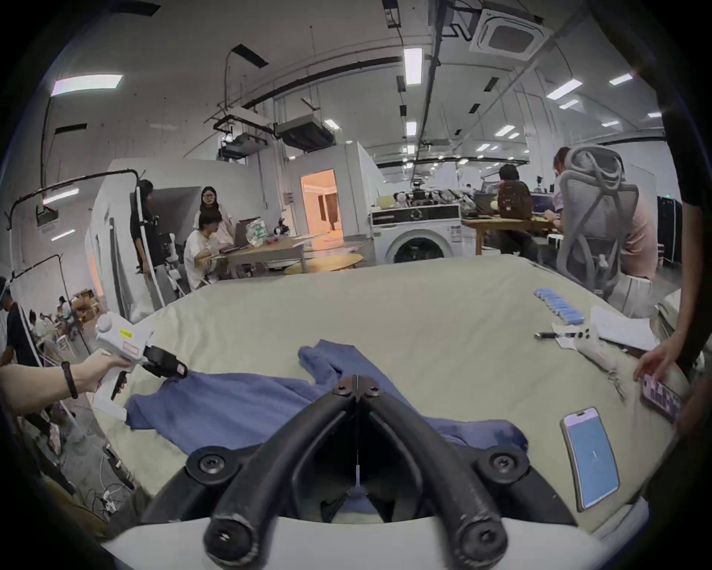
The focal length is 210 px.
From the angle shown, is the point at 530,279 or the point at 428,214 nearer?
the point at 530,279

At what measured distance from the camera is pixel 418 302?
59.6cm

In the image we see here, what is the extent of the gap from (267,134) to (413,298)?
665.7 cm

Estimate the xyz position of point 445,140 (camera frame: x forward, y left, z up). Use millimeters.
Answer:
(6092, -3306, 5327)

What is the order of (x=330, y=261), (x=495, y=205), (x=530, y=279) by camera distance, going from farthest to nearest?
(x=330, y=261) > (x=495, y=205) > (x=530, y=279)

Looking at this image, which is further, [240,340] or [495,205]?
[495,205]

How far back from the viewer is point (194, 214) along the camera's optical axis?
399.2 centimetres

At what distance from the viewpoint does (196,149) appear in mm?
4068

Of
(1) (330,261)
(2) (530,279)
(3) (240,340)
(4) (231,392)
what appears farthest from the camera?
(1) (330,261)

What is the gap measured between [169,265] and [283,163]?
484.7 cm

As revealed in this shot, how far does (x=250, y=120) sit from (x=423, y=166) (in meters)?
5.881

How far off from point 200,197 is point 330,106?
5.058 meters

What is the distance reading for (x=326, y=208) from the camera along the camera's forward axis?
247.16 inches

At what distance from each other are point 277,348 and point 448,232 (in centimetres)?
120.2

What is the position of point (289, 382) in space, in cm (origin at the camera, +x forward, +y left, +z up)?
(33.0, 11.4, -16.9)

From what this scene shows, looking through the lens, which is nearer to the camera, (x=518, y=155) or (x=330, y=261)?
(x=330, y=261)

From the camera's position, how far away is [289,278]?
3.697ft

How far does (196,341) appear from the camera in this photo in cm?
51.4

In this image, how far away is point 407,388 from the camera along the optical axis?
30.6 cm

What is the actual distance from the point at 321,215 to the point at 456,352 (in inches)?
259.87

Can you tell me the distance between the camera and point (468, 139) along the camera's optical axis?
5710mm

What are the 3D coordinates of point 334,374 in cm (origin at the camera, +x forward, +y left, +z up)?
(34.5, 3.7, -15.4)

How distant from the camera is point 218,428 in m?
0.238
